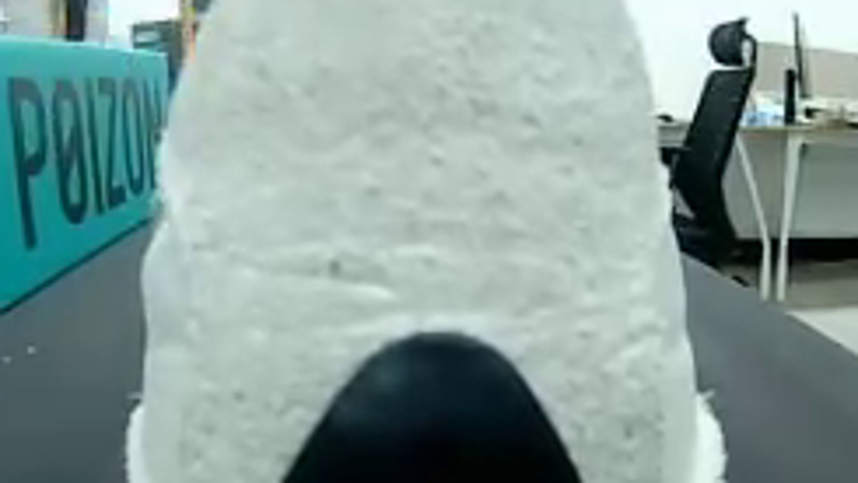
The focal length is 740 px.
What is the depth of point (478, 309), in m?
0.07
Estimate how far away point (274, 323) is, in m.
0.07
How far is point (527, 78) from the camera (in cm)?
6.7
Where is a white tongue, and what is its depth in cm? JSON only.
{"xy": [411, 134], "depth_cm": 6.8}
